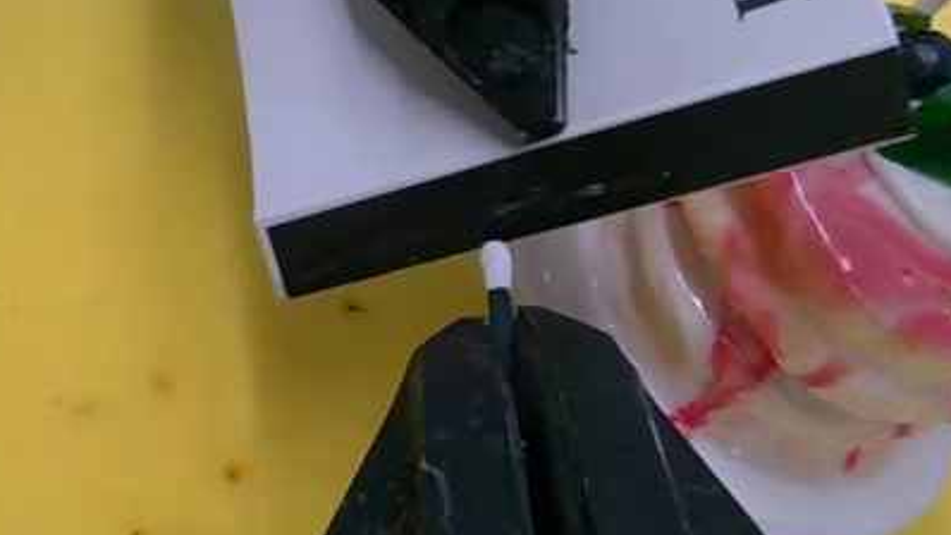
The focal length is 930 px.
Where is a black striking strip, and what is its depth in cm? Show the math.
Position in the image: (815, 115)
Edge pixels: (277, 263), (904, 90)
Apparent size = √((904 - 277)² + (263 - 90)²) = 650 px
True size ≈ 7.9 cm
Depth = focal length · true size / apparent size = 930 · 7.9 / 650 = 11.3 cm
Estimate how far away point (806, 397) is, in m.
0.174
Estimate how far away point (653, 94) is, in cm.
11.1
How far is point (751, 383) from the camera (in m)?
0.177
